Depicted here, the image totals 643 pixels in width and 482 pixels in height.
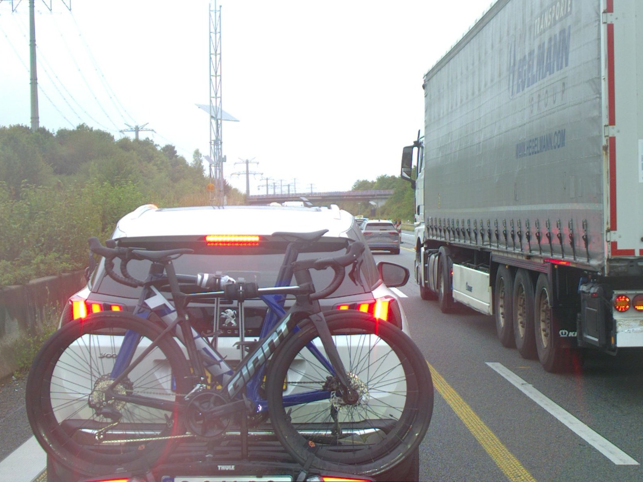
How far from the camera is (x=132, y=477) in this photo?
5486 mm

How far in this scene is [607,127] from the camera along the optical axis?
1057cm

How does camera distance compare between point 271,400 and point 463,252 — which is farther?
point 463,252

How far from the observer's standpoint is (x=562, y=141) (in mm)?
12527

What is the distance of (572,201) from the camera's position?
12124mm

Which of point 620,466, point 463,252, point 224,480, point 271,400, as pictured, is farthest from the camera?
point 463,252

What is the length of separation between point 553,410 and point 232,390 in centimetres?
560

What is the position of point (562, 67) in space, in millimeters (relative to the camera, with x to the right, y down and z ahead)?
(2178, -1559, 12460)

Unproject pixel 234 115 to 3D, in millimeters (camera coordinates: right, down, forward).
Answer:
(-4113, -5899, 64939)

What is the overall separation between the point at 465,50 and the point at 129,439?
15059 mm

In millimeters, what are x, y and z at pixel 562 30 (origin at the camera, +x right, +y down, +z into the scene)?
(2193, -1905, 12556)

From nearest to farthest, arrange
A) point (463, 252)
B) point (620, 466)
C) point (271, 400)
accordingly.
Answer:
1. point (271, 400)
2. point (620, 466)
3. point (463, 252)

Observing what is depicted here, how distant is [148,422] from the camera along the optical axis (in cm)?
620

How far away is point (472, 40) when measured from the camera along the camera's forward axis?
62.6ft

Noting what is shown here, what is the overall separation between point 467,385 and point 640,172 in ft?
10.2

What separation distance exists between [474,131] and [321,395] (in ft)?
44.1

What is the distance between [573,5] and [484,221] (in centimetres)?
603

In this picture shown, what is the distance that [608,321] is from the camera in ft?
33.7

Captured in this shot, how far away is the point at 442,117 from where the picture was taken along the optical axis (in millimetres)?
23191

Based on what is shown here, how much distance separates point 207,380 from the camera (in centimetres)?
603

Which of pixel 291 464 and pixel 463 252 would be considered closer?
pixel 291 464

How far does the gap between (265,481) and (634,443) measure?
457 cm

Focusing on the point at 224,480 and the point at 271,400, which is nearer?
the point at 224,480
